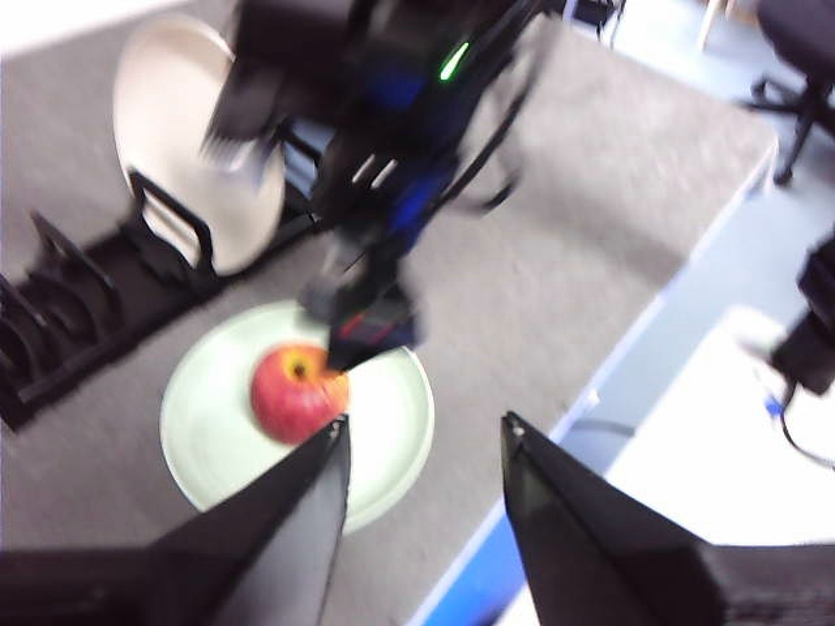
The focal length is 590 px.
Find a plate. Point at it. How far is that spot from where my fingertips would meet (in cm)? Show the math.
Where the fingertips would meet: at (427, 433), depth ≈ 13.3 cm
Plate: at (175, 61), depth ≈ 49.7 cm
Forward = object depth − fingertip depth = 49.7 − 13.3 = 36.4 cm
Right of the fingertips ≈ -21.0 cm
Down from the fingertips ≈ -23.7 cm
Total distance = √(forward² + right² + down²) = √(36.4² + (-21.0)² + (-23.7)²) = 48.2 cm
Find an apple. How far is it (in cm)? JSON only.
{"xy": [296, 394], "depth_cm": 43.4}
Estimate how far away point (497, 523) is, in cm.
45.2
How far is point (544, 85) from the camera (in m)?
0.818
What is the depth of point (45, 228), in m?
0.478
